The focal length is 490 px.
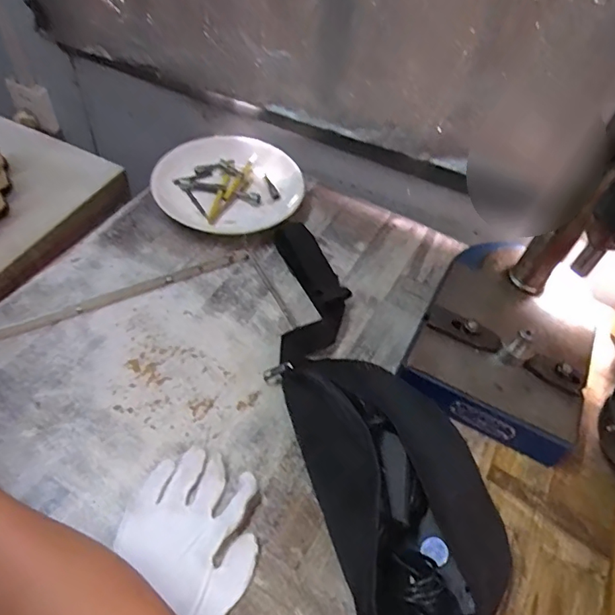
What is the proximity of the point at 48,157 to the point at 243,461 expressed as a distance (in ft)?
1.689

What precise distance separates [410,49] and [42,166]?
511 mm

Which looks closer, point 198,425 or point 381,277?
point 198,425

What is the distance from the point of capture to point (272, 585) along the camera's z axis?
1.347ft

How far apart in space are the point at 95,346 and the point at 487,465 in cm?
42.3

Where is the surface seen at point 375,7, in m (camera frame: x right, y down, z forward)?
(0.075, -0.330, 0.544)

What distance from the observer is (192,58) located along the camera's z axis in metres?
0.677

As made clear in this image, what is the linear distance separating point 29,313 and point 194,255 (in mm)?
197

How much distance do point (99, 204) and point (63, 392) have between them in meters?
0.319

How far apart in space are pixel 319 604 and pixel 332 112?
56.4 centimetres

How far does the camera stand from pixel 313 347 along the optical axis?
1.765ft

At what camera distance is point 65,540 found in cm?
36.4

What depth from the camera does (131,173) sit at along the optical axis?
93.6 centimetres

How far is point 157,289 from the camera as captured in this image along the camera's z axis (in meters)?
0.581

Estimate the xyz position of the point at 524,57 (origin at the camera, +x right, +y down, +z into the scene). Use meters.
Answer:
(0.230, -0.265, 0.528)

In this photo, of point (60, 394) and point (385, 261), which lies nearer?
point (60, 394)

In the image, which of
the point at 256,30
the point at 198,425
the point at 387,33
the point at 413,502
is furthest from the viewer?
the point at 256,30

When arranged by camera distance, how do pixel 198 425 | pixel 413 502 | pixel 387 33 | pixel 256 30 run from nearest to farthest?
pixel 413 502
pixel 198 425
pixel 387 33
pixel 256 30

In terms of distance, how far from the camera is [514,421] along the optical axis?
49.0cm

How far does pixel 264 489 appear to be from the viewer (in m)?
0.457

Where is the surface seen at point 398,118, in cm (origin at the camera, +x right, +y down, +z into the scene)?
(11.4, -23.9, 62.5)

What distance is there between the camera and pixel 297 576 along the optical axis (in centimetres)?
41.8
